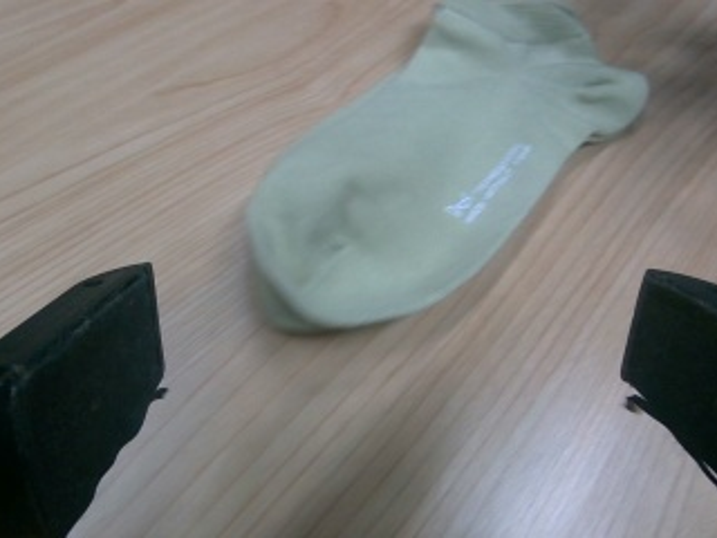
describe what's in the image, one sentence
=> A pale green ankle sock with small white lettering lies on a light wood-grain surface, with two dark gripper fingers at the left and right edges.
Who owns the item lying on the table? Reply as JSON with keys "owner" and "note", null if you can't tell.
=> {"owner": null, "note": "can't tell ownership from the photo"}
What's the camera depth reading for the point at 449,202? No need to be exact. Reply in plain English.
=> The camera is separated from the point at 449,202 by 17cm.
For this image, determine the depth of the pale green sock at 433,189. No need to be exact. Reply in plain English.
=> The camera sees the pale green sock at 433,189 at a depth of 17cm.
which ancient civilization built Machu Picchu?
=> The Inca
